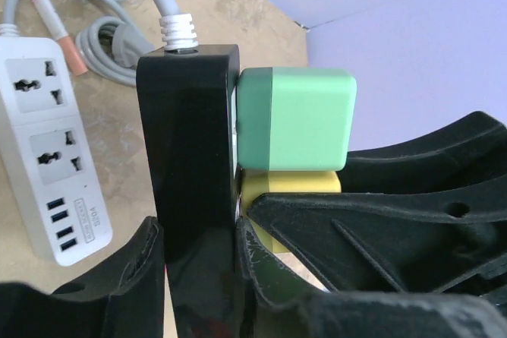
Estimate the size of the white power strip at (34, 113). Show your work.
Real span ≈ 15.9 cm
Endpoints: (9, 36), (83, 258)
Span in pixels = √((83 - 9)² + (258 - 36)²) = 234 px
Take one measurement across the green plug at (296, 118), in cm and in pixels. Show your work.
Real span ≈ 4.0 cm
Endpoints: (296, 67), (296, 170)
Span in pixels = 170 - 67 = 103 px
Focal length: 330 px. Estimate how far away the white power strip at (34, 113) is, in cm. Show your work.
Depth = focal length · real span / span in pixels = 330 · 15.9 / 234 = 22.4 cm
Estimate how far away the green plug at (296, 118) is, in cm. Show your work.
Depth = focal length · real span / span in pixels = 330 · 4.0 / 103 = 12.8 cm
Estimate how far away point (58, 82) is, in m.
0.23
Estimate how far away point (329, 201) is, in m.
0.14
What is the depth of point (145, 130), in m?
0.11
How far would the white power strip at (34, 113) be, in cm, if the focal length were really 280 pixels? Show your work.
Depth = focal length · real span / span in pixels = 280 · 15.9 / 234 = 19.0 cm
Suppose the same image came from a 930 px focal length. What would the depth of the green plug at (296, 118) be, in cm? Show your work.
Depth = focal length · real span / span in pixels = 930 · 4.0 / 103 = 36.1 cm
